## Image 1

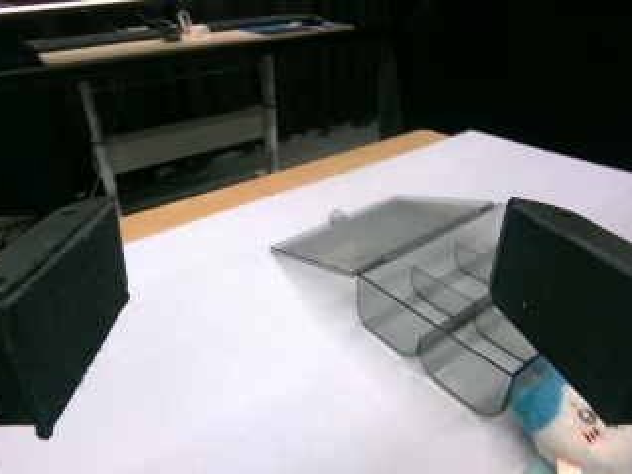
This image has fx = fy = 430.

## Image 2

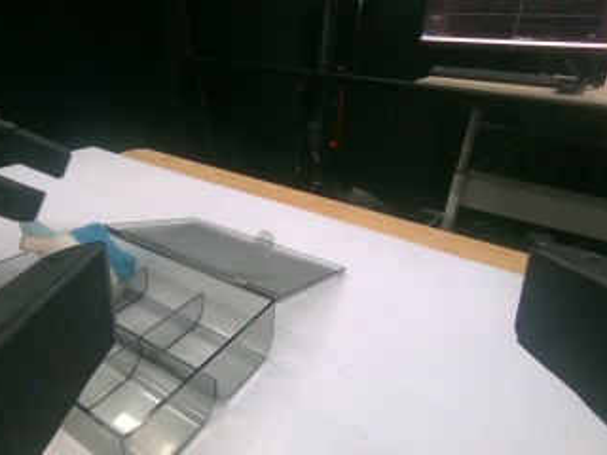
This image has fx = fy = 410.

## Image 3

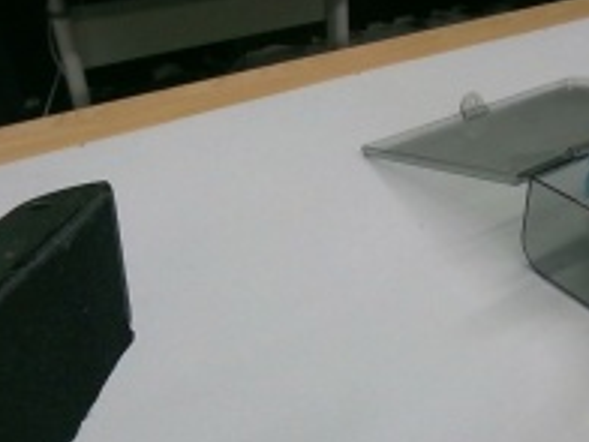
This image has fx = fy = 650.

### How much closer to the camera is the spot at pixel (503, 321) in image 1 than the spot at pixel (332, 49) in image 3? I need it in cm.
172.5

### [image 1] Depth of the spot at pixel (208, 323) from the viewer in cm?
34.0

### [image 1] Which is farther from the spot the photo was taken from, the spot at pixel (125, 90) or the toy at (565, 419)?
spot at pixel (125, 90)

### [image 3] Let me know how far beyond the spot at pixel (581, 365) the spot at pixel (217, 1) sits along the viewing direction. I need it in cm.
165.5

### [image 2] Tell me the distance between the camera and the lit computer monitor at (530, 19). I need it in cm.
145.4

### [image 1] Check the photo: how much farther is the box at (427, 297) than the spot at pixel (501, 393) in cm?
10.9

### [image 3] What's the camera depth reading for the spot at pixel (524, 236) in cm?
28.3

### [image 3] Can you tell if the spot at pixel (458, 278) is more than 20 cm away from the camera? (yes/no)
Yes.

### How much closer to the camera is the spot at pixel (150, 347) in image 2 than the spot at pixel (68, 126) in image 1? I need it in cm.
157.6

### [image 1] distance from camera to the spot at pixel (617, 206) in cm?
50.4

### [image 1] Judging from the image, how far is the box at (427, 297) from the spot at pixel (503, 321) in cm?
6.2

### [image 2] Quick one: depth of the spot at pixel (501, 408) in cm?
26.1

